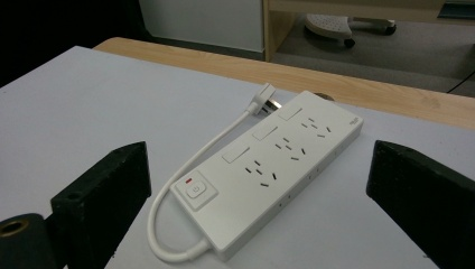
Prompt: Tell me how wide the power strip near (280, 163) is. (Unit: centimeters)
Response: 8.7 centimeters

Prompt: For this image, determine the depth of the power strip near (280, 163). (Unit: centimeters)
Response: 24.8 centimeters

